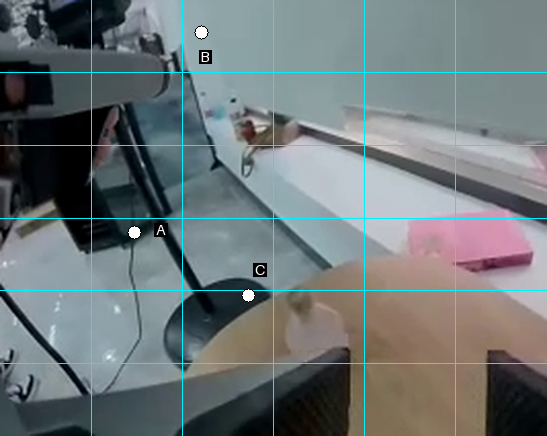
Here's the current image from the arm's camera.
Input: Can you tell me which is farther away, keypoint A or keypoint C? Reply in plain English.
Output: Between keypoint C and keypoint A, the one that lies farther from the camera is keypoint A.
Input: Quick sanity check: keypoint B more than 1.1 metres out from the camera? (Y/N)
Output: Y
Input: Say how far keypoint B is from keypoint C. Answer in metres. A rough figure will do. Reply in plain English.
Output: distance from keypoint B to keypoint C is roughly 2.0 metres
